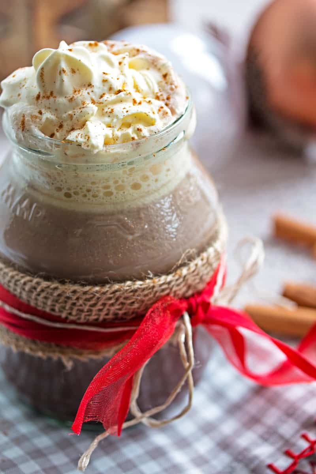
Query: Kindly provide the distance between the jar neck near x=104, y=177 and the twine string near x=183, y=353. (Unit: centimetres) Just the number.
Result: 7.1
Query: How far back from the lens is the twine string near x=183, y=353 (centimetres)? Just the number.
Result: 33.0
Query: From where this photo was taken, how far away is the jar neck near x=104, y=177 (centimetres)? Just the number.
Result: 30.7
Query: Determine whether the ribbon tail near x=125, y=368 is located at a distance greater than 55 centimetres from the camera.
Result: No.
